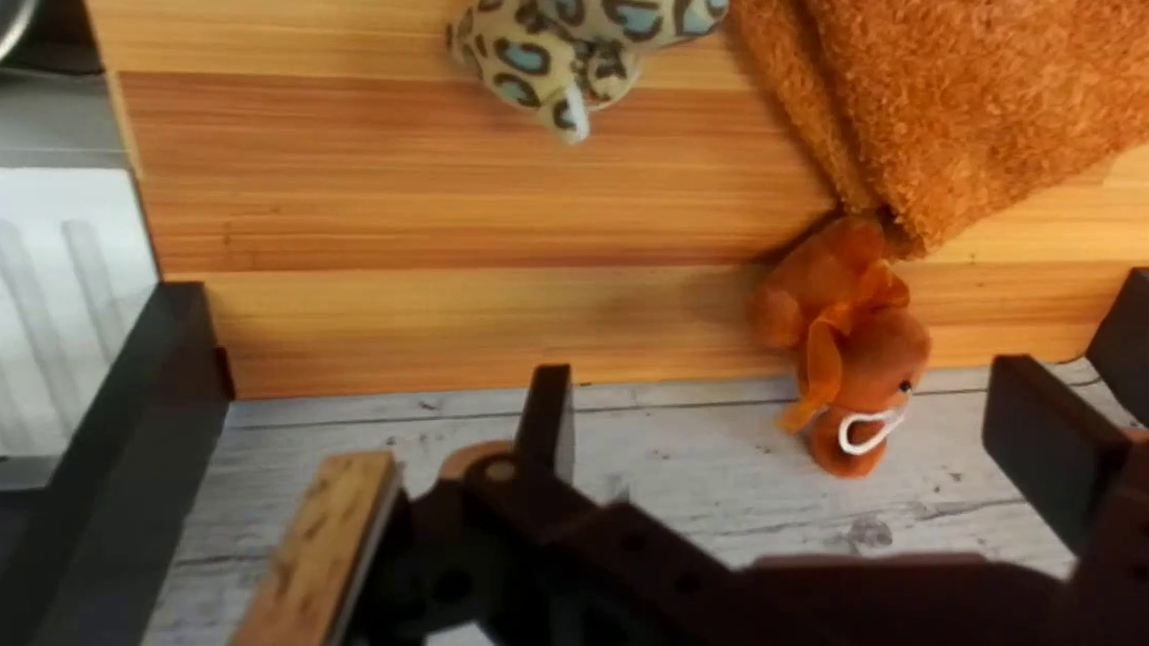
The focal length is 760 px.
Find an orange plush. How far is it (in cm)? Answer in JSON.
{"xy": [856, 334], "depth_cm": 22.8}
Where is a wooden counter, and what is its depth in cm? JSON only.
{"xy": [465, 179], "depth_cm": 21.9}
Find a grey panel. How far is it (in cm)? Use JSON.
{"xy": [704, 451], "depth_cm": 25.5}
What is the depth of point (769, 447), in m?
0.26
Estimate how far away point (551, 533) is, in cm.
9.6
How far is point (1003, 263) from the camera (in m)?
0.27
